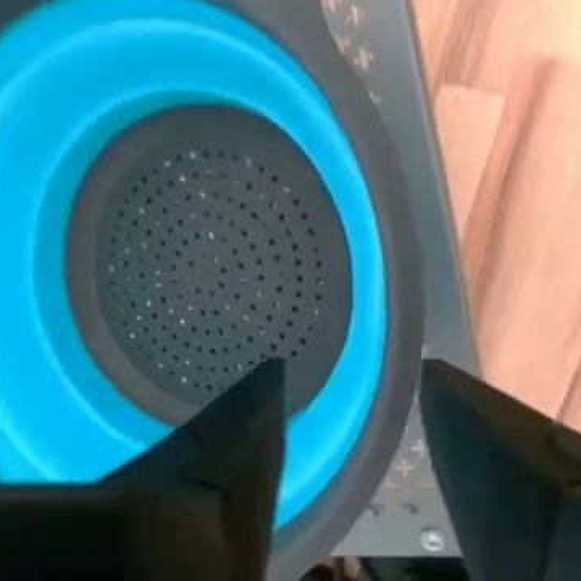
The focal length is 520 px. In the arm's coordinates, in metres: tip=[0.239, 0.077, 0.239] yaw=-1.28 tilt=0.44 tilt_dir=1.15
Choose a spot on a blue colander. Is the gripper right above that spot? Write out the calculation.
Blue colander: pixel (160, 257)
Spot straight below the gripper: (386, 360)
Offset right in the image: about -0.113 m
Offset up in the image: about 0.028 m
Image right, in the arm's axes = (cos(yaw), sin(yaw)) = (cos(-1.28), sin(-1.28)) = (0.287, -0.958)
Image up, in the arm's axes = (-sin(yaw), cos(yaw)) = (0.958, 0.287)
Move = offset right * image right + offset up * image up = -0.113 * (0.287, -0.958) + 0.028 * (0.958, 0.287) = (-0.006, 0.116) m
Goal = tip + move = (0.239, 0.077) + (-0.006, 0.116) = (0.233, 0.193) m
Distance to move = sqrt((-0.006)^2 + 0.116^2) = 0.116 m
Lined up (within 0.02 m)? 0.116 >= 0.02, so no
